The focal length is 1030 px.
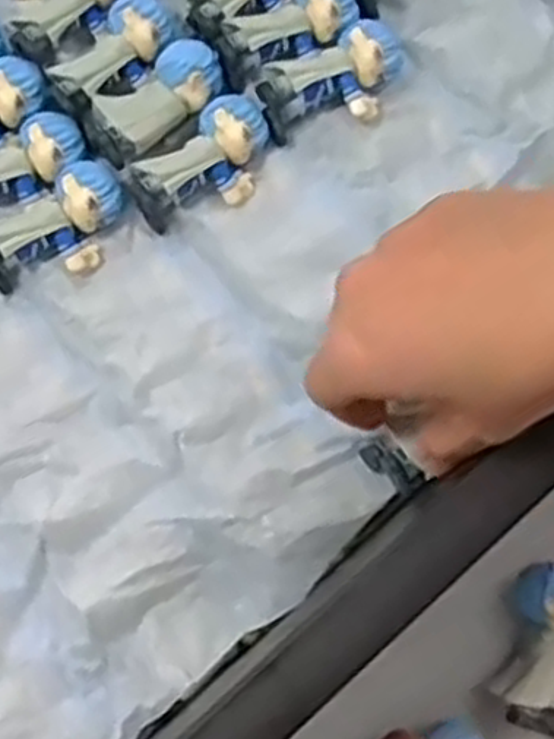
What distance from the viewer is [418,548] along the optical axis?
324mm

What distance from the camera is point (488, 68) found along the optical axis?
0.419 m

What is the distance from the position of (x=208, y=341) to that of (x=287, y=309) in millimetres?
33

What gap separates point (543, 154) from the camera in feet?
1.370

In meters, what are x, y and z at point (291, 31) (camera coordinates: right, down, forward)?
(0.006, -0.136, 0.404)

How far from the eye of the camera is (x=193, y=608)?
386 mm

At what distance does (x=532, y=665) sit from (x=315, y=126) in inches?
8.87

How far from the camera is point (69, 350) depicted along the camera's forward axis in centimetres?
39.9

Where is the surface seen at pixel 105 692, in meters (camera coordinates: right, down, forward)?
(-0.061, 0.114, 0.377)

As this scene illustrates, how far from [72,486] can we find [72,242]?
9.3cm

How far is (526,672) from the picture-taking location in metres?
0.411

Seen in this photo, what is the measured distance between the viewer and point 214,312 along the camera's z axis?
39.9cm

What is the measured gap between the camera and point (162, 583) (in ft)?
1.255

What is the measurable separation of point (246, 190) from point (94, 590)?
0.162 metres

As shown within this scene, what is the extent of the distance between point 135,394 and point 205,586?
75 mm

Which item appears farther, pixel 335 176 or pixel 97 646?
pixel 335 176

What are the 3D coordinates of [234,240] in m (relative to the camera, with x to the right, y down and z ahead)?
(-0.017, -0.051, 0.405)

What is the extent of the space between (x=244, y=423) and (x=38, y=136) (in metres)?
0.138

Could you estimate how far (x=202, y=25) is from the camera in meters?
0.407

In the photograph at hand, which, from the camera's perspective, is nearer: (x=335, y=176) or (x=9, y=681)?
(x=9, y=681)
